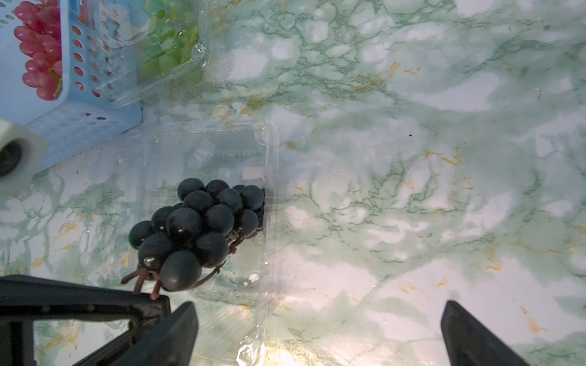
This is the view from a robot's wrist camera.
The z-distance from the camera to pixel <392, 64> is nine inches.
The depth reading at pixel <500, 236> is seven inches.
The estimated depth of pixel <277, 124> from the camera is ten inches.
